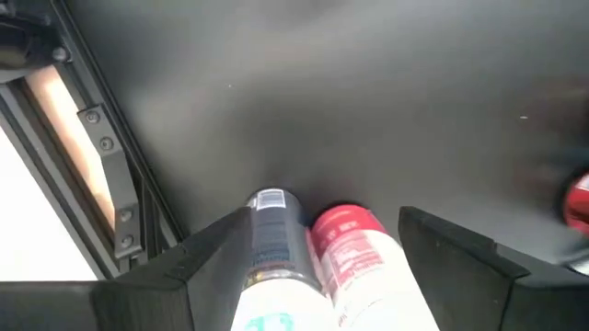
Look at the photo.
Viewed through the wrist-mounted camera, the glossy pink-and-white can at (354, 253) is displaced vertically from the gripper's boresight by 0.06 m down.
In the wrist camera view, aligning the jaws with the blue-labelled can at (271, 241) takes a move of 0.02 m to the left and 0.04 m down.
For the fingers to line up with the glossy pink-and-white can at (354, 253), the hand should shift 0.03 m to the right.
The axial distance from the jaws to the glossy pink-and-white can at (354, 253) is 0.06 m.
